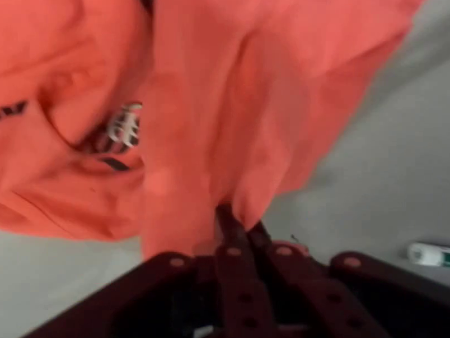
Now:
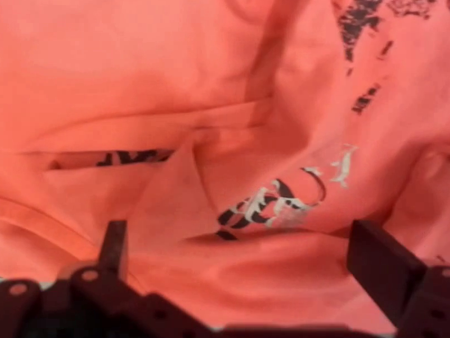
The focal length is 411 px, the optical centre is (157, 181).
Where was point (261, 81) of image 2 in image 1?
[86, 26]
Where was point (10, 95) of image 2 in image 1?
out of view
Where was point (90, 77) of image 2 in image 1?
out of view
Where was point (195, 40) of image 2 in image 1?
[21, 3]
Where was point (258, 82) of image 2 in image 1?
[84, 27]
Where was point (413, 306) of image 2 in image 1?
on the gripper
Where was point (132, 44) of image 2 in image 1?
out of view
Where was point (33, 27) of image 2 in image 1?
out of view
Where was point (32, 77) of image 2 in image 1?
out of view
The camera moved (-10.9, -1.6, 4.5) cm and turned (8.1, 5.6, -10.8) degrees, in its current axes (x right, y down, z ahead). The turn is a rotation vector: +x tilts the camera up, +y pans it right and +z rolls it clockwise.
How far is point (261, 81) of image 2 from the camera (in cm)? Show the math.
Match in image 1: (86, 26)
Lens distortion: small
Without the rotation = (86, 26) rotated by (-8.1, -5.6, 10.8) degrees = (73, 73)
Shift in x = 73 − 261 = -188 px
Pixels from centre = 73 − 157 = -84 px
Depth = (focal length × move right − pixels from centre × move ahead) / shift = (411 × (-10.9) − (-84) × 4.5) / (-188) = (-4479.9 − (-378)) / (-188) = -4101.9 / (-188) = 21.8 cm
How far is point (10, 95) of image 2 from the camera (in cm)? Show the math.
Match in image 1: out of view, so can't triangulate
Estimated depth ≈ 21.8 cm
